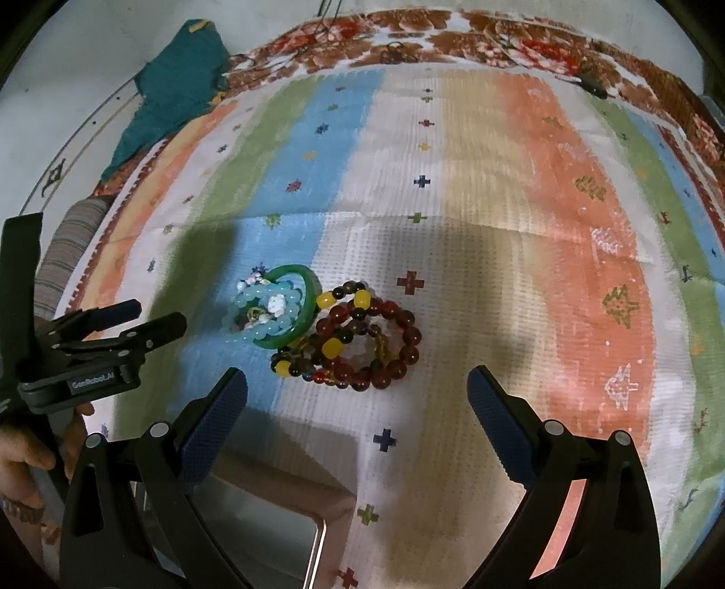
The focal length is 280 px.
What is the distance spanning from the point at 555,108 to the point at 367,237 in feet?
1.260

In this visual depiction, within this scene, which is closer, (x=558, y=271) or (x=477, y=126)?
(x=558, y=271)

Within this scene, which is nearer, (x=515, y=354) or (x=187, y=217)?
(x=515, y=354)

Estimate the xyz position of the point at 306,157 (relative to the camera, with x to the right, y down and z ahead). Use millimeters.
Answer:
(-69, -172, 312)

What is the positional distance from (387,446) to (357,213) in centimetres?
19.5

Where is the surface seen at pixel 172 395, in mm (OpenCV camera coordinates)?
(-182, 95, 211)

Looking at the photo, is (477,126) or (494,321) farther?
(477,126)

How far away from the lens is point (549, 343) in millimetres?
166

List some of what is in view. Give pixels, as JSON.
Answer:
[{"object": "teal cloth", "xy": [181, 86]}, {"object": "metal tin", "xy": [272, 534]}]

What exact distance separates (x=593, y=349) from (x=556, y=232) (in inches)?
4.14

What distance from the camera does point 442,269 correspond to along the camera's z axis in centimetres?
20.6

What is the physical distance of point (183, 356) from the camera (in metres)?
0.228

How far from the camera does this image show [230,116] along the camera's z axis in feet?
1.457

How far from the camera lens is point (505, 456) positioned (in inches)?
2.92

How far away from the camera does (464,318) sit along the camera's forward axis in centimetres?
18.9

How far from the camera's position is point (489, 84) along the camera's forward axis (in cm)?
32.3

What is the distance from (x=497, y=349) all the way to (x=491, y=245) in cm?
8.4

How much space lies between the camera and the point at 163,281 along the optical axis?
0.911ft
